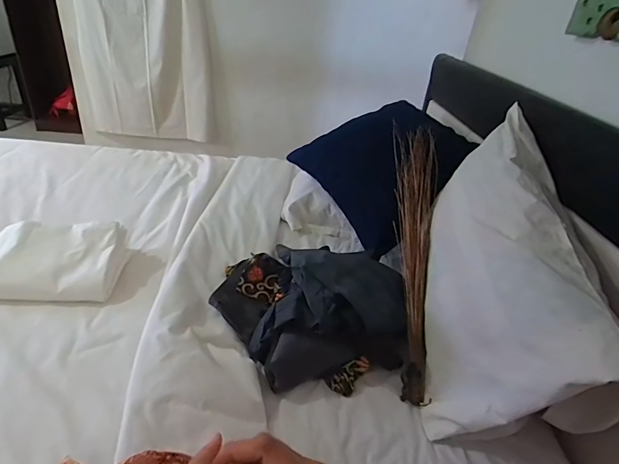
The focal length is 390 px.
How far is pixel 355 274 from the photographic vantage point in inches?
31.69

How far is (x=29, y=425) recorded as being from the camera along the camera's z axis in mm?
601

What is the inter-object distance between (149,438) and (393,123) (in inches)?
34.99

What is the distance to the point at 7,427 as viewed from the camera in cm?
59.4

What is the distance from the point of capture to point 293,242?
3.636 feet

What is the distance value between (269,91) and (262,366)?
77.75 inches

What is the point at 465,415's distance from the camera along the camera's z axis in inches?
25.11

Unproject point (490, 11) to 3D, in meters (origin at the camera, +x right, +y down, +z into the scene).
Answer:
(0.540, -0.659, 1.154)

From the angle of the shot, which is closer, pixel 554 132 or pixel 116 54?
pixel 554 132

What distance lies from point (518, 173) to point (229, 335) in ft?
2.06

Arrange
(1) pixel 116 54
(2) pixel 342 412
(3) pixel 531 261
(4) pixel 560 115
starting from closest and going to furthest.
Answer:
(3) pixel 531 261, (2) pixel 342 412, (4) pixel 560 115, (1) pixel 116 54

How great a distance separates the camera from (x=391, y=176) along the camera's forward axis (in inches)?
38.79

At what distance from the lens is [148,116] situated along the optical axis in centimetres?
227.1

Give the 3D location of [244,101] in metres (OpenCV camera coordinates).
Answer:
(-0.400, -0.805, 2.353)

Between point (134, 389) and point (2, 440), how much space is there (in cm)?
19.7

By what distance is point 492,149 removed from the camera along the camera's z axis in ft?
2.64

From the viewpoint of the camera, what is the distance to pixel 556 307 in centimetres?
55.4

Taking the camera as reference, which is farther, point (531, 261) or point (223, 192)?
point (223, 192)

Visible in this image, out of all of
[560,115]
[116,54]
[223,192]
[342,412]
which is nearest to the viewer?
[342,412]

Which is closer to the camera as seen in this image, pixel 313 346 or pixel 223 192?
pixel 313 346

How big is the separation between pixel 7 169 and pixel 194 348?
1070 mm

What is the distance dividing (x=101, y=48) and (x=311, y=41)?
1.16 meters

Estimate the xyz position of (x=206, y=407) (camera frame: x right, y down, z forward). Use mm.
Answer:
(-162, 276, 617)
